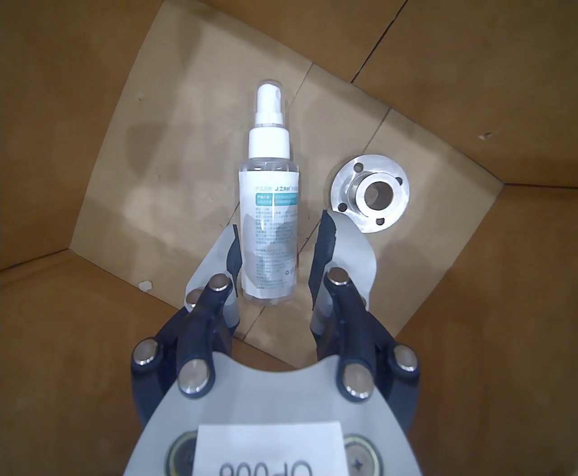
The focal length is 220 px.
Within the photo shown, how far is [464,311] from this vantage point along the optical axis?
140 millimetres

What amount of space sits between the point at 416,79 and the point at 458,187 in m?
0.09

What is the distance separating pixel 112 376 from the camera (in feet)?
0.38

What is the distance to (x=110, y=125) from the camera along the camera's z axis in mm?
156

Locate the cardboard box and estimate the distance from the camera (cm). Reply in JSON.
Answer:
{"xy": [158, 180], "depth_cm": 16.5}

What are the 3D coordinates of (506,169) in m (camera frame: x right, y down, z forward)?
(0.155, -0.041, 0.133)

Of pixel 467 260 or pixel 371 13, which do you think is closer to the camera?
pixel 371 13

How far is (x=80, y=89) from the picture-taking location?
0.12m

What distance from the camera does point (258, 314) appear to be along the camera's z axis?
186mm

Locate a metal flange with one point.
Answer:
(370, 192)

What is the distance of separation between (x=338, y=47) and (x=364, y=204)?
9.3cm

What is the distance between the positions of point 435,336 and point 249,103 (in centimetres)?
21.6

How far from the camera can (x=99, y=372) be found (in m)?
0.11

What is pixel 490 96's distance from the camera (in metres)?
0.09

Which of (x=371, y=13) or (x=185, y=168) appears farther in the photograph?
(x=185, y=168)

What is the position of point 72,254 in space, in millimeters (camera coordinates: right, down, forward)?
(-173, 21, 175)

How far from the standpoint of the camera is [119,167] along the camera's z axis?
0.535ft

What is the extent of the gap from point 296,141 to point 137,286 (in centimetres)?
17.6
